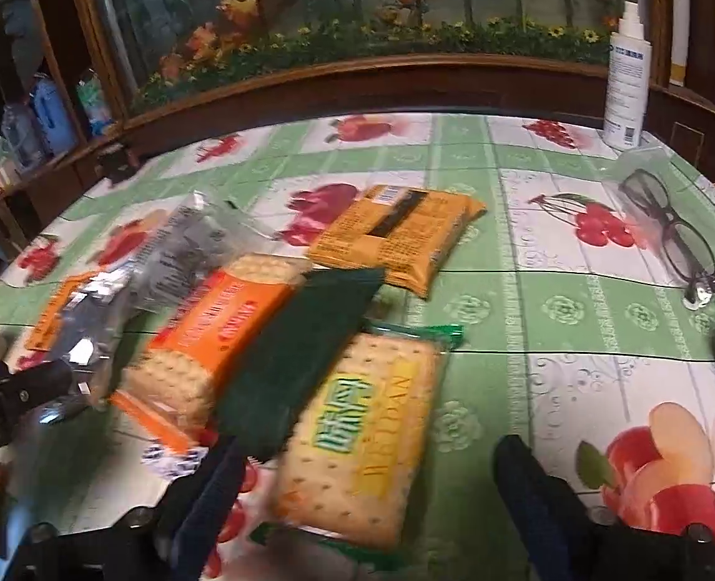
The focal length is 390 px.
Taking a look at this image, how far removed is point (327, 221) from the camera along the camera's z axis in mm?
273

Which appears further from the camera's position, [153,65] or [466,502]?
[153,65]

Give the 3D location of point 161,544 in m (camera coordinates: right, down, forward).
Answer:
(-0.042, 0.051, 0.059)

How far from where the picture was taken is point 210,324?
0.177 meters

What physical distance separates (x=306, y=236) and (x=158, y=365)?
0.136 metres

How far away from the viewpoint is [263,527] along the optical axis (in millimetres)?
119

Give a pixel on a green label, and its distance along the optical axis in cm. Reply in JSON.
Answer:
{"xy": [343, 414], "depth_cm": 13.3}

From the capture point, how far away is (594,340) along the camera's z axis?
6.33 inches

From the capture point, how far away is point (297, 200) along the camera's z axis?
305mm

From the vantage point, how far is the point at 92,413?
17.5cm

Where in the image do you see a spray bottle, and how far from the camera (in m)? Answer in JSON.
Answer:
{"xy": [627, 88], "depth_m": 0.279}

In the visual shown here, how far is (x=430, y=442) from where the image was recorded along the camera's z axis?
0.460 feet

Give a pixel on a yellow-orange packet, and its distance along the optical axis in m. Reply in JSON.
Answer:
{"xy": [396, 231], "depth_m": 0.216}

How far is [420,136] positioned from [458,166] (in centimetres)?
8.7

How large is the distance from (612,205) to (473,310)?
17.1 centimetres

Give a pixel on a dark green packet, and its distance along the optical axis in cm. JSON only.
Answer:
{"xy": [296, 356], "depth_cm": 15.2}

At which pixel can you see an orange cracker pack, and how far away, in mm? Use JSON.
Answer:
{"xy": [215, 337], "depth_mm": 170}

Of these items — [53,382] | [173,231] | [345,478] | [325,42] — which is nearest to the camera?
[345,478]

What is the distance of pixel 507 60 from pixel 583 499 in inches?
43.03

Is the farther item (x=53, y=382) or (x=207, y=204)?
(x=207, y=204)

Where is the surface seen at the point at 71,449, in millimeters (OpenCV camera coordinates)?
(-162, 82, 158)

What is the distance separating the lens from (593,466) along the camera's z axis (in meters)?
0.116
